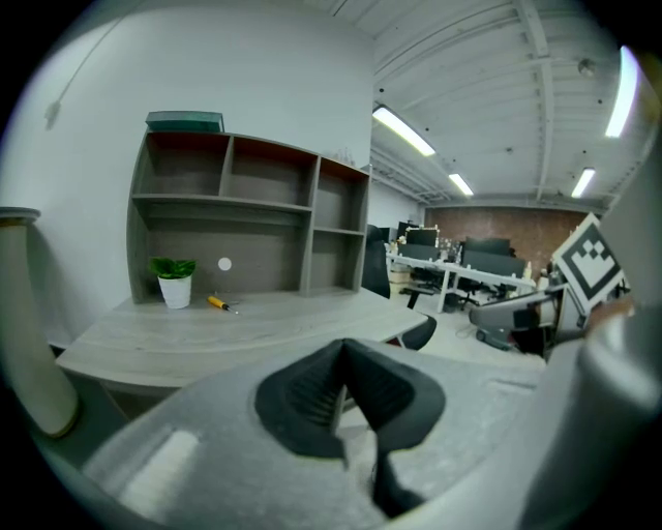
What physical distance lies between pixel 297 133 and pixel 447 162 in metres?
3.462

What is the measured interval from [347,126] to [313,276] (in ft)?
2.656

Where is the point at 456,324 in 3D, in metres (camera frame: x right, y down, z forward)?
(1.638, 0.839, 1.754)

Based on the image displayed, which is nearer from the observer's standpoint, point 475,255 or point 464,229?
point 475,255

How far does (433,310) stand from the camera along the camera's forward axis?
224.4 cm

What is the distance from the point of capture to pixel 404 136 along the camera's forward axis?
1.602 meters

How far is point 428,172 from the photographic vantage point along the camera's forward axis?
306.9 cm

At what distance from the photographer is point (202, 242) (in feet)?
1.560

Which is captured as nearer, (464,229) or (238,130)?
(238,130)

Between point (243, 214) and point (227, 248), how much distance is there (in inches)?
5.75

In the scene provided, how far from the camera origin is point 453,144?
1902mm

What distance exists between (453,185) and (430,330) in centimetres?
432.9

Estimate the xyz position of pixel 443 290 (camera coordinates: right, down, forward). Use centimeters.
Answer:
(162.4, 41.4, 210.7)

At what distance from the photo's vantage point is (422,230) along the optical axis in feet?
8.048

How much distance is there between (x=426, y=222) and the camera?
4854mm

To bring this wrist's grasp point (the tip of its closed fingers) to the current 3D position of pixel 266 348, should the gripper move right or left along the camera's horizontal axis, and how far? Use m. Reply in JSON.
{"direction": "left", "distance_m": 0.159}

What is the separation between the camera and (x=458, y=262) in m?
2.053

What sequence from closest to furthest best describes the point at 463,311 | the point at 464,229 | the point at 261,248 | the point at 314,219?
the point at 261,248, the point at 314,219, the point at 463,311, the point at 464,229

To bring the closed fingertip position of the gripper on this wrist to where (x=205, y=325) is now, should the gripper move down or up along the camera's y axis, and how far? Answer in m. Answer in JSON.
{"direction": "down", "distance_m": 0.107}

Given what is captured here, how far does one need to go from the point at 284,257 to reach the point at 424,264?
91.45 inches

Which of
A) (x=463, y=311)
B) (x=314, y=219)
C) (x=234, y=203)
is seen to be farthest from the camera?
(x=463, y=311)

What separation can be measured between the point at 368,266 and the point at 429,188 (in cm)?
402.0

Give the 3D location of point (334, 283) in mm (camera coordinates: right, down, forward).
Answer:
(-11, 103, 804)

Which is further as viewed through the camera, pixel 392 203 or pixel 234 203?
pixel 392 203

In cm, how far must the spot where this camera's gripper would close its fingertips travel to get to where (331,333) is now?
30.5

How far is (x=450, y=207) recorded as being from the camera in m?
4.188

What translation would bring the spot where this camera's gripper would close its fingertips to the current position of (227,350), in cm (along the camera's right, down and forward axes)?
(-23.4, 12.6, 14.9)
